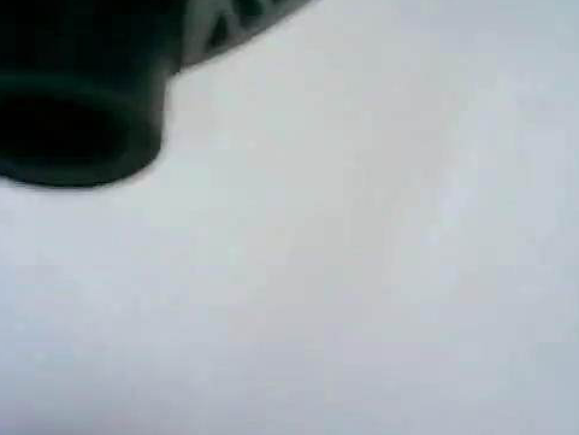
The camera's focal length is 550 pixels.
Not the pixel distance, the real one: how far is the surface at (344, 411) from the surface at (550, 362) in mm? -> Roughly 87 mm.
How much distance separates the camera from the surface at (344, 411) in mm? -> Roughly 231 mm from the viewpoint.
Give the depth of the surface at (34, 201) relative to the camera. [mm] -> That's 209 mm.
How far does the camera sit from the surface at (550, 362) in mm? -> 229 mm, roughly.
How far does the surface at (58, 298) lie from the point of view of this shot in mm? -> I'd estimate 218 mm.
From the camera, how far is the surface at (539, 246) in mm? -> The camera is 219 mm from the surface at (539, 246).
